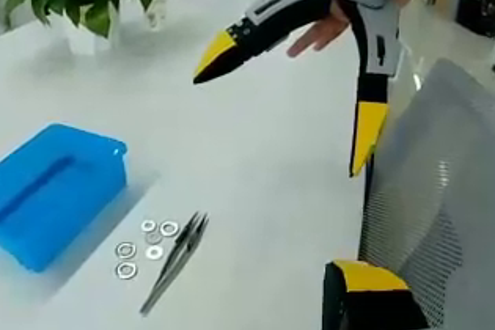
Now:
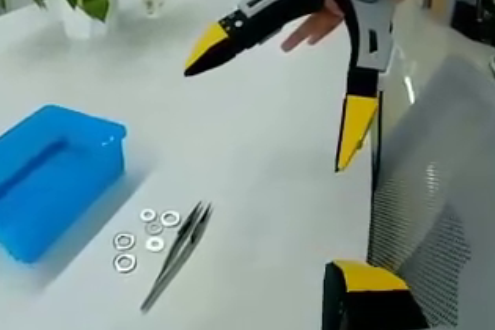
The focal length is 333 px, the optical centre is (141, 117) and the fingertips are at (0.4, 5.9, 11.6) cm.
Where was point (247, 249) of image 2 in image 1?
[246, 255]
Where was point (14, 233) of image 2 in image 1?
[25, 244]
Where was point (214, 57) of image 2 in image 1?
[222, 65]
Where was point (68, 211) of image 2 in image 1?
[74, 223]
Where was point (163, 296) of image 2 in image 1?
[161, 301]
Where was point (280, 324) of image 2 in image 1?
[272, 326]
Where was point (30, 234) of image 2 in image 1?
[39, 246]
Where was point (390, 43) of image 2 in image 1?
[397, 47]
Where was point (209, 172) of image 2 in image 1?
[212, 182]
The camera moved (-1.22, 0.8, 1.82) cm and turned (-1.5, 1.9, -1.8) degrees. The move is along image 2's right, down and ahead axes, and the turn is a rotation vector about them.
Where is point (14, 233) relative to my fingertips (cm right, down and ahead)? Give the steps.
Same point in image 1: (25, 244)
Lens distortion: too large to triangulate
Depth ≈ 23.4 cm
Right of the camera ≈ -9.9 cm
Down from the camera ≈ 9.1 cm
From the fingertips = (right, down, depth) - fingertips = (-9.9, 9.1, 23.4) - (0.4, 5.9, 11.6) = (-10.3, 3.2, 11.8) cm
Between the fingers? no
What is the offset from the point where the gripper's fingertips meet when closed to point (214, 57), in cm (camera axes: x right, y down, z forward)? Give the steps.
Same point in image 1: (222, 65)
Lens distortion: small
With the camera's turn undone = (222, 65) rotated by (1.5, -1.9, 1.8) degrees = (212, 59)
Parallax in x = 212 - 214 = -2 px, too small to triangulate
Depth ≈ 26.1 cm
Right of the camera ≈ 5.9 cm
Down from the camera ≈ -4.8 cm
From the fingertips = (right, down, depth) - fingertips = (5.9, -4.8, 26.1) - (0.4, 5.9, 11.6) = (5.5, -10.7, 14.5) cm
Between the fingers? no
